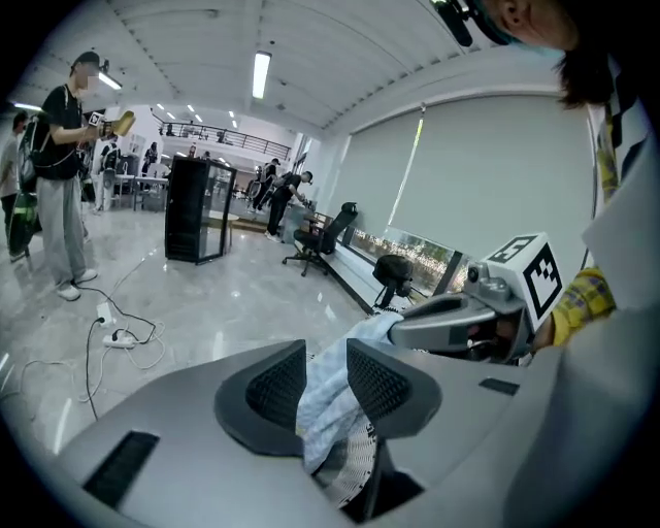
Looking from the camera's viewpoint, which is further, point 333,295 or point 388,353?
point 333,295

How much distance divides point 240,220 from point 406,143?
3.391 meters

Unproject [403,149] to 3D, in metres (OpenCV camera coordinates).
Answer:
(0.959, -1.426, 1.533)

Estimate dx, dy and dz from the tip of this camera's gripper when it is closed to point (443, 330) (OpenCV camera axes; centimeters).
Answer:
(9.7, 0.5, 0.3)

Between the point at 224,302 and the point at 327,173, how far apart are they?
2920 millimetres

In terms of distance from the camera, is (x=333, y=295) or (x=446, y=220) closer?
(x=446, y=220)

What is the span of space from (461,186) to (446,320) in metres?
1.543

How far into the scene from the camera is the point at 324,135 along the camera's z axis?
10.525 ft

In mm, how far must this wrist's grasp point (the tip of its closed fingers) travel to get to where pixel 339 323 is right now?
1310

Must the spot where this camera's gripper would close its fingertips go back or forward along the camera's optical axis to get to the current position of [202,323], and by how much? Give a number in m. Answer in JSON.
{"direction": "forward", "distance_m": 0.715}

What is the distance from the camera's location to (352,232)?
8.193 feet

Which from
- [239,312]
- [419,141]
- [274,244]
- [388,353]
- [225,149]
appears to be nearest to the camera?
[388,353]

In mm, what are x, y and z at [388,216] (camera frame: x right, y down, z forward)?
(737, -577, 1714)

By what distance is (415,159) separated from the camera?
1.404 metres

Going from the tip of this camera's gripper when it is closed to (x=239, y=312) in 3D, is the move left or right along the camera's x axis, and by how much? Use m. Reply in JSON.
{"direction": "left", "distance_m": 0.644}

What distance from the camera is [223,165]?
120.9 centimetres

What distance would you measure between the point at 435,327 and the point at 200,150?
6754mm

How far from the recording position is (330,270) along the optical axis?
2351mm

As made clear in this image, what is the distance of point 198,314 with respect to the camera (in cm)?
87.1

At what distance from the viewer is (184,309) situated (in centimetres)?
83.9

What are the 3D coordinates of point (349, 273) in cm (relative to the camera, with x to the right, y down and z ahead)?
(29.7, 11.2, 194.6)

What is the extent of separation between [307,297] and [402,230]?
121.4 cm

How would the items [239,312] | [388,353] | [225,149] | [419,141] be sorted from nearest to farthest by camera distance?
1. [388,353]
2. [239,312]
3. [419,141]
4. [225,149]

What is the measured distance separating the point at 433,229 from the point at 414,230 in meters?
0.209

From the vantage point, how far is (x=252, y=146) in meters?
4.226

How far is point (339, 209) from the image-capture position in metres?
2.675
